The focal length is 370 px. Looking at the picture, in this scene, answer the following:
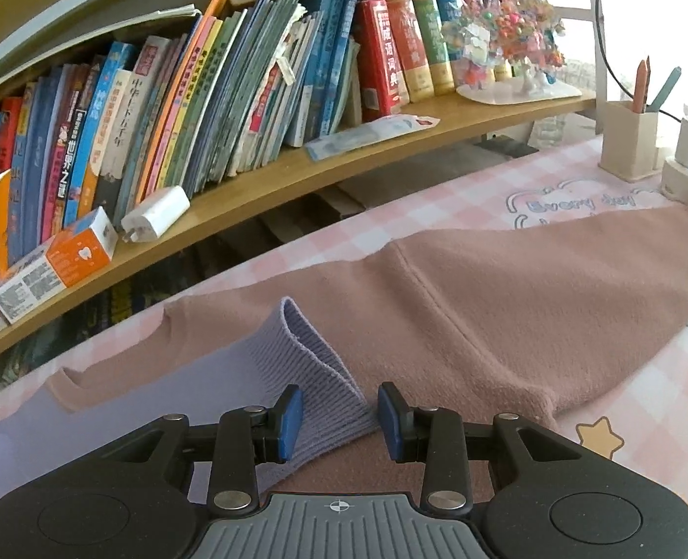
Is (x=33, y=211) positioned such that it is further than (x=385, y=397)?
Yes

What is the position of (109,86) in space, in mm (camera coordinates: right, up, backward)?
(-207, 177, -244)

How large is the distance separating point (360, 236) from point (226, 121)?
17.0cm

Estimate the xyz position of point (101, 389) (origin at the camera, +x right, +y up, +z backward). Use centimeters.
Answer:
(-16.3, -7.1, -19.9)

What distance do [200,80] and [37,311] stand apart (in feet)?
0.866

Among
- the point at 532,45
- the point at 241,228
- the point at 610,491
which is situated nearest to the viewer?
the point at 610,491

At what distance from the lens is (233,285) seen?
10.55 inches

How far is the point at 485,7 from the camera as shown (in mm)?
301

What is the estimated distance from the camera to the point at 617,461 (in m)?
0.107

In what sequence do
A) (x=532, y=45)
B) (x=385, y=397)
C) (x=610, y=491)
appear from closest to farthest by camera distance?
(x=610, y=491)
(x=385, y=397)
(x=532, y=45)

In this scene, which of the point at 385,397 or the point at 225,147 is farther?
the point at 225,147

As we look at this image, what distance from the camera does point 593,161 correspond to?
1.007ft

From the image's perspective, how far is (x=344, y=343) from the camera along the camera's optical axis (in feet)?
0.607

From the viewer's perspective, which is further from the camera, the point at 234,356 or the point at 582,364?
the point at 234,356

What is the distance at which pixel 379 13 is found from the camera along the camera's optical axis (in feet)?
0.958

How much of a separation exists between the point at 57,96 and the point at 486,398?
0.394m

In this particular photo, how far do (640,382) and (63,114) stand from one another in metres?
0.456

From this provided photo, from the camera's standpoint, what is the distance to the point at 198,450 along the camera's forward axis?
8.2 centimetres

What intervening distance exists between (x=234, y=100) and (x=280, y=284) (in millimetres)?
193

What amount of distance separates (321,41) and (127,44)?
0.183m

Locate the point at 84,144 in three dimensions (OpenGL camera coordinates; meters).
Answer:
(-0.237, 0.129, -0.259)

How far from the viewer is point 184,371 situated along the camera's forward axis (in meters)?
0.184

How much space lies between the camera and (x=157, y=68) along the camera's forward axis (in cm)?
26.8
